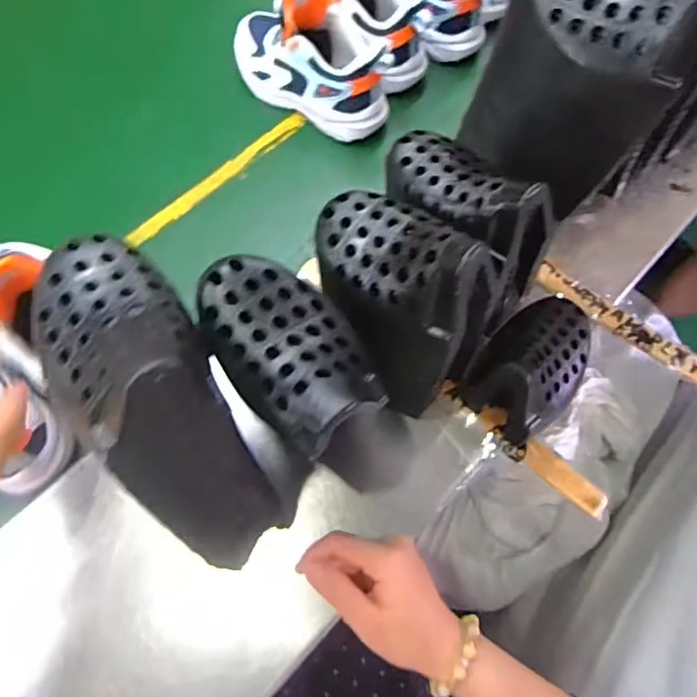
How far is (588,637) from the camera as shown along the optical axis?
0.73m

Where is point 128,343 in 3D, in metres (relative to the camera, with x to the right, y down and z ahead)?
(-0.104, -0.002, 0.254)

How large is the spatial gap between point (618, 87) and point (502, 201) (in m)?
0.12

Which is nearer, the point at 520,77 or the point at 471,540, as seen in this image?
the point at 520,77

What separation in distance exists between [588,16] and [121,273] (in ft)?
1.09

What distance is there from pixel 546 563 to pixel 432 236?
29.35 inches

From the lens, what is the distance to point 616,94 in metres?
0.37

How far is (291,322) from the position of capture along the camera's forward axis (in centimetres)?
29.6

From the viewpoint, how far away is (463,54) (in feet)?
2.09

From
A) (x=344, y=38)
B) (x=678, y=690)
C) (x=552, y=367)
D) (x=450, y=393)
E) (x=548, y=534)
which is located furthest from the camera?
(x=548, y=534)

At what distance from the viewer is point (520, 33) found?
0.39 m

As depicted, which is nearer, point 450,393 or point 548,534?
point 450,393

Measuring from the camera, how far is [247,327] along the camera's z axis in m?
0.29

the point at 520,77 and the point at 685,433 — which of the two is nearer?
the point at 520,77

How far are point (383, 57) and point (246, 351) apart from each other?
378 millimetres

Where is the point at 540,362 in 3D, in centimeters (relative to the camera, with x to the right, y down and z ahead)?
(14.3, 1.0, 40.1)

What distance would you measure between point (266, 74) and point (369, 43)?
13.3 cm

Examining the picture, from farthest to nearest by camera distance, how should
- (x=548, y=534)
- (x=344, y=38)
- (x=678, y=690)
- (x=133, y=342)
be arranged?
(x=548, y=534)
(x=678, y=690)
(x=344, y=38)
(x=133, y=342)

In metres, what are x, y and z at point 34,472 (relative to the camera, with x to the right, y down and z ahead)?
(-0.259, 0.102, 0.444)

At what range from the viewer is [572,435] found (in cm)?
75.5

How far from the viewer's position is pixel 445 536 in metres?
0.88

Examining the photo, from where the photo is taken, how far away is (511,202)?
0.33m

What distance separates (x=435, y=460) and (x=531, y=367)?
0.382ft
